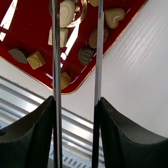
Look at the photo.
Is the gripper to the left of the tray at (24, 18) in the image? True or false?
False.
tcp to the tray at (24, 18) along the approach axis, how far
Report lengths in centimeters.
15.8
